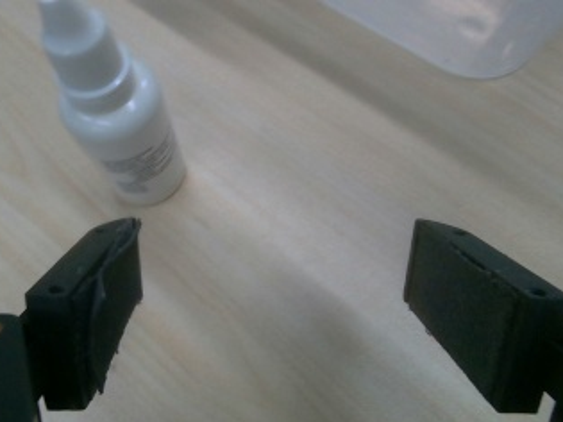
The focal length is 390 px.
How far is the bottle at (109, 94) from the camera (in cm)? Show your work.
True size ≈ 2.8 cm
Endpoints: (66, 128), (145, 67)
Size in the image = √((145 - 66)² + (128 - 67)²) = 100 px
Depth = focal length × true size / size in the image = 390 × 2.8 / 100 = 10.9 cm
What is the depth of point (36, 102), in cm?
17.4
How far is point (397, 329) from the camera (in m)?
0.133
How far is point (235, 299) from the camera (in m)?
0.139
